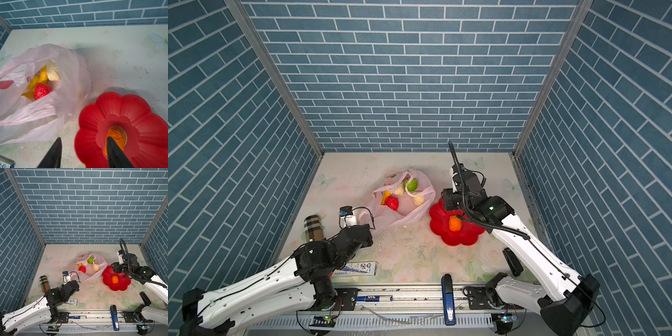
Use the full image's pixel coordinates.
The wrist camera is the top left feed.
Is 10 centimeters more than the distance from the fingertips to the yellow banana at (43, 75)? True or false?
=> False
